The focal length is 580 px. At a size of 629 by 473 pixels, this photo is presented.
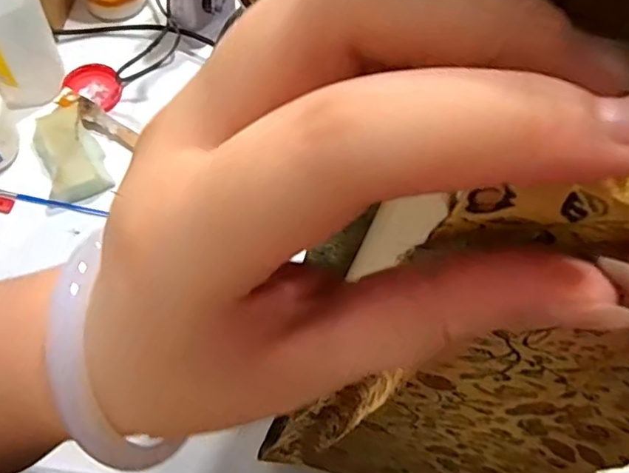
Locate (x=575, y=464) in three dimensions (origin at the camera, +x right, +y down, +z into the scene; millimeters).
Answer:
(106, 95, 265)

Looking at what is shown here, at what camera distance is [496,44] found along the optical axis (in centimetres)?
10.5

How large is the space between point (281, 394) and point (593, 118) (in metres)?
0.088

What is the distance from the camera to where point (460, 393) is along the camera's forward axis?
0.222 meters

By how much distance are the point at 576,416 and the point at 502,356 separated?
67 mm

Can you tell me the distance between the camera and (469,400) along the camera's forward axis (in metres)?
0.226

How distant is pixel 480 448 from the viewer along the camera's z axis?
28.8 centimetres

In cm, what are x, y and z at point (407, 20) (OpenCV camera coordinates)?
(1.5, -3.6, 10.1)

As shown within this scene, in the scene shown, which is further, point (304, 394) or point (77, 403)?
point (77, 403)

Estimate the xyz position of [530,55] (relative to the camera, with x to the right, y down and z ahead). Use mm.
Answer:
(35, -30, 106)

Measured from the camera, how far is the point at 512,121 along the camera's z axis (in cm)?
8.8

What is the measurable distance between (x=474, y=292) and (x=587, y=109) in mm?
41

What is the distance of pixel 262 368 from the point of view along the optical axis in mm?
128

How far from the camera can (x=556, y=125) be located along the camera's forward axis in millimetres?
89

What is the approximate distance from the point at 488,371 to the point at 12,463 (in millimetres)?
255

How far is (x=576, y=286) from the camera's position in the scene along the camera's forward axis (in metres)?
0.114

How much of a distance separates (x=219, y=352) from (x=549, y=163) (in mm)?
69

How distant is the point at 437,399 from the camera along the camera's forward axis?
9.26 inches
